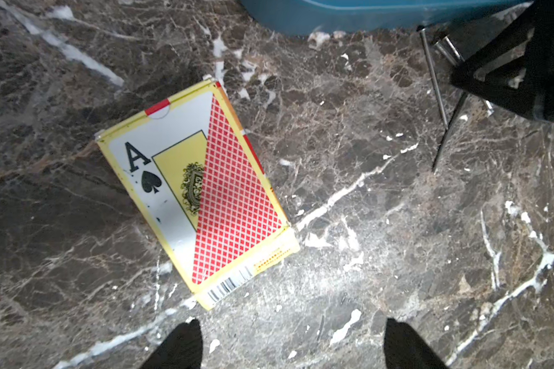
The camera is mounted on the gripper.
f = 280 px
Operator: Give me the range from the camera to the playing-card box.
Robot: 150 mm.
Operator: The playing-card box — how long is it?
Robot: 103 mm.
